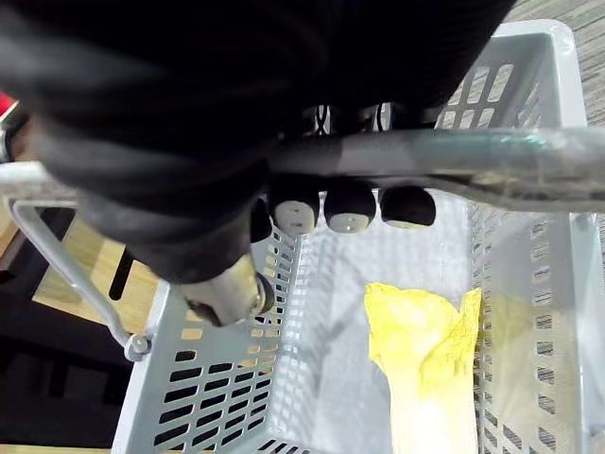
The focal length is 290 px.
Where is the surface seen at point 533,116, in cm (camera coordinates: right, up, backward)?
(15.1, 7.7, -17.9)

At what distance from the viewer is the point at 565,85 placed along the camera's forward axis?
0.492 feet

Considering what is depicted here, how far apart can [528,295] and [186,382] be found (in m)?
0.235

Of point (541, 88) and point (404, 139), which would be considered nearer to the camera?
point (404, 139)

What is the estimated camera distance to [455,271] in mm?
291

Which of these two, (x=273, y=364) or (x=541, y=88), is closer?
(x=541, y=88)

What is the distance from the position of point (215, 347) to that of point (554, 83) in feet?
0.958

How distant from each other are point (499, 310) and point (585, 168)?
6.65 inches

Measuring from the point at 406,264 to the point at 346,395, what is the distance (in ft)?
0.506

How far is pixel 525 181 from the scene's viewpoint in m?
0.068

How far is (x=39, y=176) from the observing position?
93 millimetres

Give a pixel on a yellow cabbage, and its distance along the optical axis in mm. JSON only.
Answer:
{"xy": [426, 352], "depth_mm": 249}

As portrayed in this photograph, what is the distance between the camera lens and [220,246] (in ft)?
0.222

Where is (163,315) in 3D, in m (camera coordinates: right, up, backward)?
(-0.092, -0.054, -0.197)

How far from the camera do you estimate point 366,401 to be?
29.2 cm

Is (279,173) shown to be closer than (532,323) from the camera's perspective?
Yes

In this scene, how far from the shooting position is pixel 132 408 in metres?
0.182

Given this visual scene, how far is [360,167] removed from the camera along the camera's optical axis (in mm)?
80
